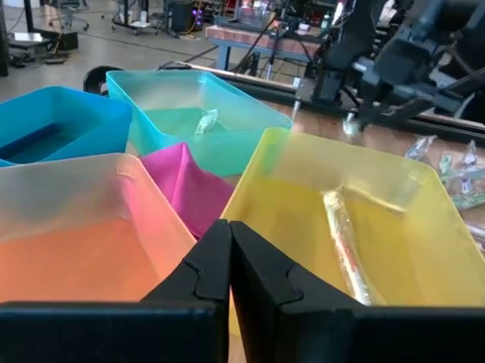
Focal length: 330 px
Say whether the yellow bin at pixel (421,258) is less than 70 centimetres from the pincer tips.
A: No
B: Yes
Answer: B
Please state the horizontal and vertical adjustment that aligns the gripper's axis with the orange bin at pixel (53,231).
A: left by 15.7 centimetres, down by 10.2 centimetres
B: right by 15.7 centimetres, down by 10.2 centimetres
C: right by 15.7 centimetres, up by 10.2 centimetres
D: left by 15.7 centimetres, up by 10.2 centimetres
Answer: A
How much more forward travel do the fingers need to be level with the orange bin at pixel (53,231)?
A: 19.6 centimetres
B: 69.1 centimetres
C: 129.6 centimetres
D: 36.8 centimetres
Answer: A
